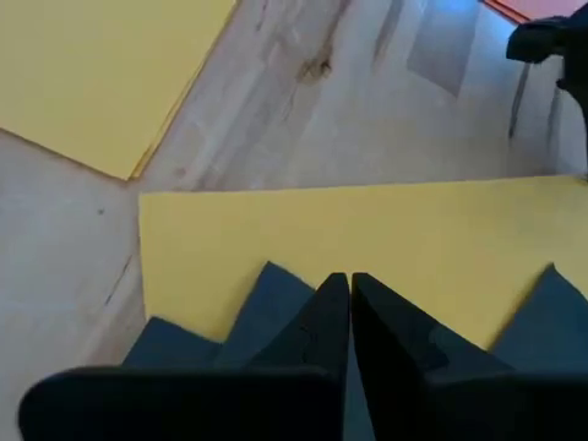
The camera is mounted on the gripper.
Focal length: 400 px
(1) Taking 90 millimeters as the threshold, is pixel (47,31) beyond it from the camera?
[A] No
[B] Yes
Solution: B
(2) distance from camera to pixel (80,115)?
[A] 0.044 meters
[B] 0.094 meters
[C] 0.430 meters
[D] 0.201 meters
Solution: D
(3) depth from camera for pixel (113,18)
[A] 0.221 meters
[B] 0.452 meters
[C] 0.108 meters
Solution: A
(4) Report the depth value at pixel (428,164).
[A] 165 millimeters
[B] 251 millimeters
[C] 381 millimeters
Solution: B
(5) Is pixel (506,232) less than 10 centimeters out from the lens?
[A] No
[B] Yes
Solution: A
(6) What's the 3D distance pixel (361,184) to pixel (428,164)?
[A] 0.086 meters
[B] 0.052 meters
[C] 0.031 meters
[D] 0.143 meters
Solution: B
